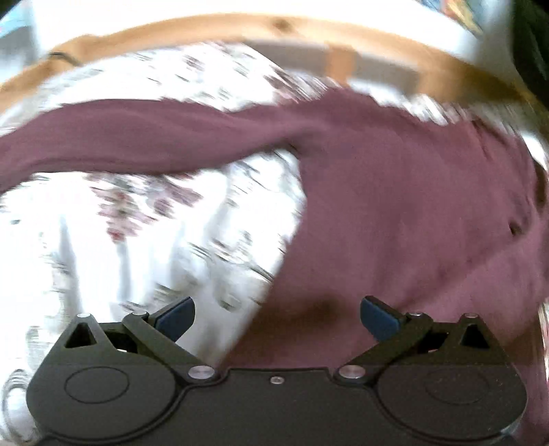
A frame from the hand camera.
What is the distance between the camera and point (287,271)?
212 millimetres.
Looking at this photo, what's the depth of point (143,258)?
211 millimetres.
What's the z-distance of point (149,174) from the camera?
245 millimetres.
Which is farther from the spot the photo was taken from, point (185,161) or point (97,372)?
Point (185,161).
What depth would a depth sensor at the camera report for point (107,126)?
216 millimetres.
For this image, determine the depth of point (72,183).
184 millimetres.
